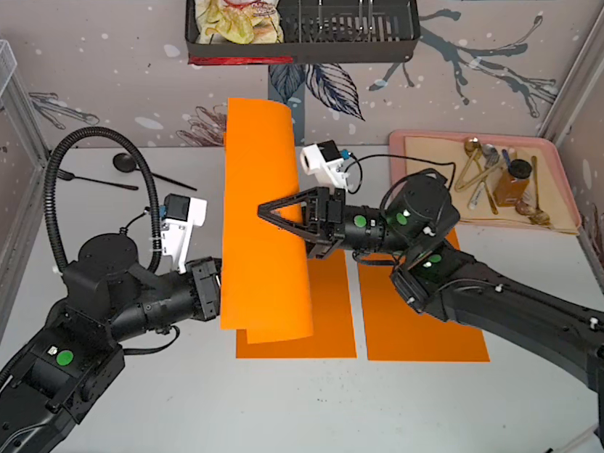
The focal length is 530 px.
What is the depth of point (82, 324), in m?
0.53
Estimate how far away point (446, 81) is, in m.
1.18
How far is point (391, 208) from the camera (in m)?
0.61
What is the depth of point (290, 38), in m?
0.95
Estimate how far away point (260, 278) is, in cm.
60.5
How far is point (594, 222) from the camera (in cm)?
110.0
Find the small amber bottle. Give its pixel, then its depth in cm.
(511, 189), 107.2 cm
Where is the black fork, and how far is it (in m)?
(63, 175), 1.198 m
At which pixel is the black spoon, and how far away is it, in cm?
(123, 162), 118.4 cm
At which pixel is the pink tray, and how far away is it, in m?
(398, 139), 1.244 m
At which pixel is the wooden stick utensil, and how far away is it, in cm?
(534, 159), 120.0 cm
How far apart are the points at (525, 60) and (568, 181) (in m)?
0.28
